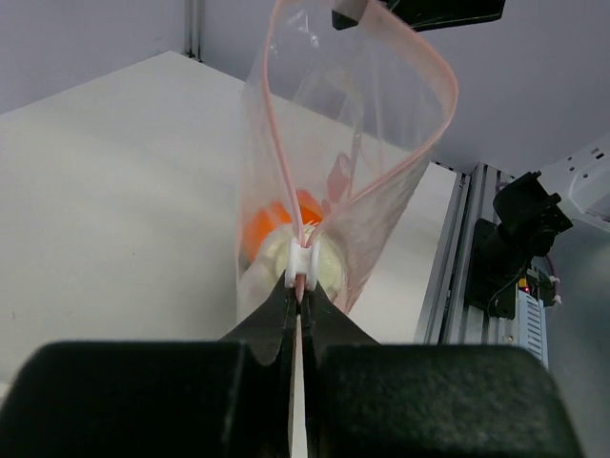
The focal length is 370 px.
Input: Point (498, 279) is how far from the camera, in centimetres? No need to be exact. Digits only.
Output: 55
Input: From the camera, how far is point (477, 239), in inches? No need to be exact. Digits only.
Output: 24
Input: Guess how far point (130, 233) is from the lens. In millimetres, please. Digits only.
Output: 476
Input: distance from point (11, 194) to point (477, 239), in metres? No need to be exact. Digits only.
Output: 0.68
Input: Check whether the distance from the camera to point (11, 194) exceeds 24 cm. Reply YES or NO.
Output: YES.
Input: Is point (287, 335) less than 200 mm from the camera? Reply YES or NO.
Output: YES.
